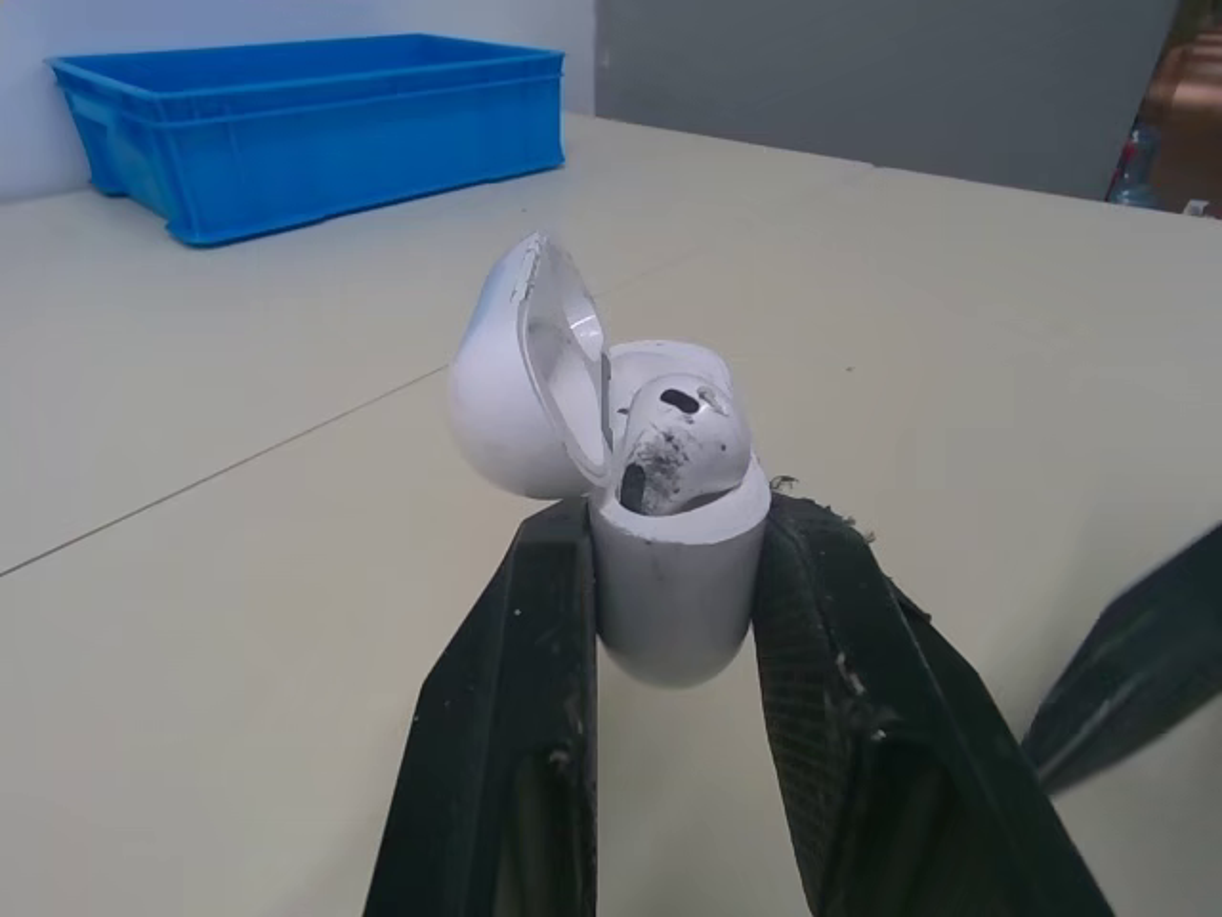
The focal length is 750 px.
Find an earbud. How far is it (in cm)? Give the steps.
Pixel: (684, 447)
Edges: (684, 375), (684, 511)
Apparent size = 511 - 375 = 136 px
True size ≈ 1.5 cm
Depth = focal length × true size / apparent size = 750 × 1.5 / 136 = 8.3 cm
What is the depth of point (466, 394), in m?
0.076
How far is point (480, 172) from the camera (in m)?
0.540
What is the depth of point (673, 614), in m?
0.080
